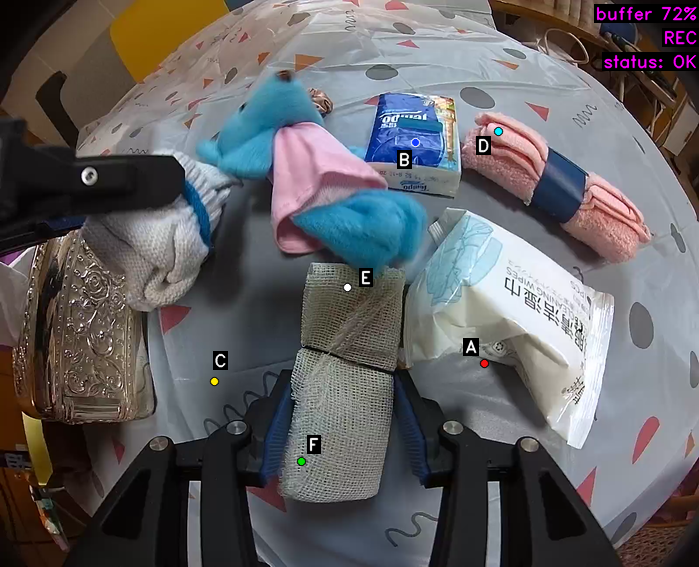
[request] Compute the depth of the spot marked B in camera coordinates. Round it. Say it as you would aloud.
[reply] Thirteen centimetres.
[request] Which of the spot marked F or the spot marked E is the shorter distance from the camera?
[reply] The spot marked F.
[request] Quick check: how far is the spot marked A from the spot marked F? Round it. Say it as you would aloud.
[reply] Ten centimetres.
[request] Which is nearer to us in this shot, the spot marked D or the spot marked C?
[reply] The spot marked D.
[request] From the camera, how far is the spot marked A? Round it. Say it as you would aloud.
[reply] Twelve centimetres.
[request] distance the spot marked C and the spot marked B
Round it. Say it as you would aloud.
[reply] Eighteen centimetres.
